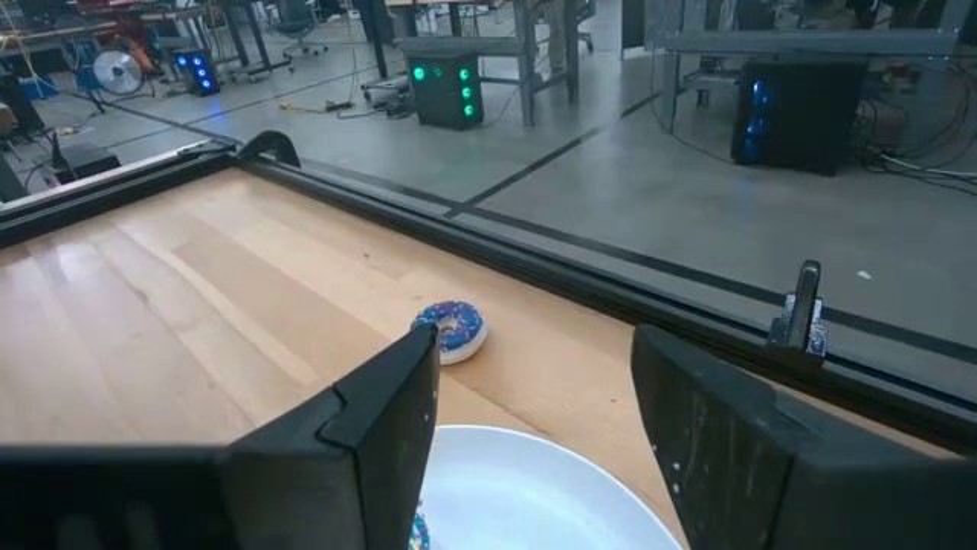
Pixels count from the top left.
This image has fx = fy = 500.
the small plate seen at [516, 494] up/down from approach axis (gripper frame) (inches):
4.1 down
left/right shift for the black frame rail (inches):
7.4 right
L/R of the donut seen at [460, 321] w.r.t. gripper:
left
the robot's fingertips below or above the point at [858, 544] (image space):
above
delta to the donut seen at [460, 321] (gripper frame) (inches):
1.1 left, then 3.2 down, then 7.3 forward
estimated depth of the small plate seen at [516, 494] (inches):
8.2
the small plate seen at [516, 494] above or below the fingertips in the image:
below
